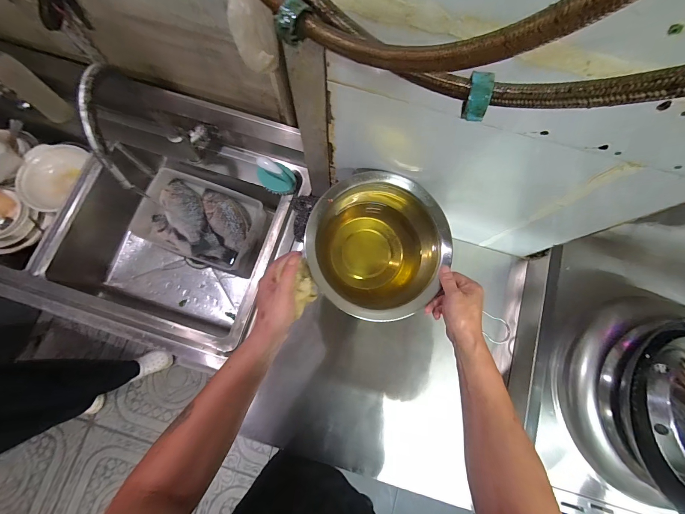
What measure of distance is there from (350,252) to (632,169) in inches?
18.00

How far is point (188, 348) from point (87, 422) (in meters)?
1.100

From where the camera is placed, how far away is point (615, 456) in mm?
607

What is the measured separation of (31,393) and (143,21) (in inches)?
55.32

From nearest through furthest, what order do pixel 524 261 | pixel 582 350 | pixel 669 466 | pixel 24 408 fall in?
pixel 669 466, pixel 582 350, pixel 524 261, pixel 24 408

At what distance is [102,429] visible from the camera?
1329mm

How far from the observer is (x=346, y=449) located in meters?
0.659

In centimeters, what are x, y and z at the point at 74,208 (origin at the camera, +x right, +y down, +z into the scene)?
(-70.7, -12.8, 77.9)

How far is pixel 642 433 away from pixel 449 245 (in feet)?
1.661

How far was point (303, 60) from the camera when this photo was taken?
0.368 metres

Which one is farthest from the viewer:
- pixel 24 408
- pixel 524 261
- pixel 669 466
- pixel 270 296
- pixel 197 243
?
pixel 24 408

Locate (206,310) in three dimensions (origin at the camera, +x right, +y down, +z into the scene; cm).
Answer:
(-42.9, 16.8, 92.7)

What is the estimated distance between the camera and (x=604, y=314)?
724 millimetres

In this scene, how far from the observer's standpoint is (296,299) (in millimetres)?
481

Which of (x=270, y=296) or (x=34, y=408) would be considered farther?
(x=34, y=408)

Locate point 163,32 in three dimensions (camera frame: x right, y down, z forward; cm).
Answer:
(-38.8, -48.7, 64.1)

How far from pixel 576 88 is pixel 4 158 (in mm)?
1356

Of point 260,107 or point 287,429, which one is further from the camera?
point 260,107

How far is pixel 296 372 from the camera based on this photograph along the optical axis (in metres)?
0.701

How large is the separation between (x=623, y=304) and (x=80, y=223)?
142.4cm

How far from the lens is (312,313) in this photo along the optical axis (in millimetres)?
728

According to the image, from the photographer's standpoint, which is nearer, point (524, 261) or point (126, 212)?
point (524, 261)

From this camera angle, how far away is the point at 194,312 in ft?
3.016
